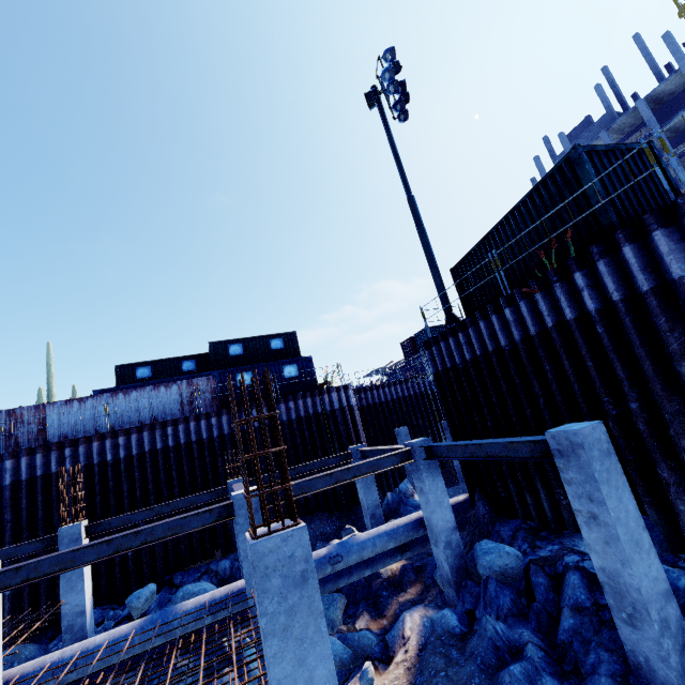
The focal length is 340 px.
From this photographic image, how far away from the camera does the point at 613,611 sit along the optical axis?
519 centimetres

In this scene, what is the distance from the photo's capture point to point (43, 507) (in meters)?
14.1

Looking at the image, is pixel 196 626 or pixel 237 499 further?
pixel 196 626

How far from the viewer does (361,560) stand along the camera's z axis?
10.4 metres

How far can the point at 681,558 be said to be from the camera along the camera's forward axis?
630 centimetres

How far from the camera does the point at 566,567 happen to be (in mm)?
7062

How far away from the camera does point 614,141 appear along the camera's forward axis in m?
43.2

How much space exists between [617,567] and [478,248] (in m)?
9.44

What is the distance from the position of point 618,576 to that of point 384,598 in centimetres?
832

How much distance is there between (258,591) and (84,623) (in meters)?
11.2

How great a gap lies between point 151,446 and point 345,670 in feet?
40.2

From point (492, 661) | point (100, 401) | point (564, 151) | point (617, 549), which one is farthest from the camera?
point (564, 151)

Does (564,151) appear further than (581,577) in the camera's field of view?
Yes

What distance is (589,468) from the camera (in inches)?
206

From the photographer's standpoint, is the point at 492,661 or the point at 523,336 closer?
the point at 492,661

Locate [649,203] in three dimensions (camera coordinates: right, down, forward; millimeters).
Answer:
(7149, -3231, 7984)

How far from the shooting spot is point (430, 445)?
30.3 feet

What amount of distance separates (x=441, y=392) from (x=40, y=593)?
56.8 feet

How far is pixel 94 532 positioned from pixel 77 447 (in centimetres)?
574

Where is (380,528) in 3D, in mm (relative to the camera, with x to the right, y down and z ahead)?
(1216, 5943, 10961)

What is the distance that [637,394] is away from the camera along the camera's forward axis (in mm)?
6684

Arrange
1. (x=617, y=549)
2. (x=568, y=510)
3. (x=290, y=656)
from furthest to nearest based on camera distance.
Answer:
1. (x=568, y=510)
2. (x=617, y=549)
3. (x=290, y=656)

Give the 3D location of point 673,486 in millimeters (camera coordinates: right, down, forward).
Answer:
(6105, 2653, 6312)
